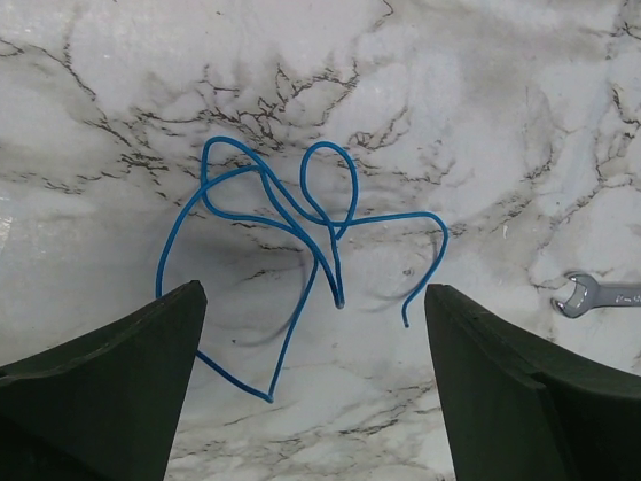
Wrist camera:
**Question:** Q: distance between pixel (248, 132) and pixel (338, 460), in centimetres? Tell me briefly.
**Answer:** 16.0cm

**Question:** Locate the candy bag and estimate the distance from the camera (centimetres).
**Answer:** This photo doesn't show any candy bag.

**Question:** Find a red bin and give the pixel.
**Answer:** This photo doesn't show any red bin.

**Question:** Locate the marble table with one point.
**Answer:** (517, 97)

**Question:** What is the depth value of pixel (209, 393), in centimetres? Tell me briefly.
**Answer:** Looks like 18.7cm.

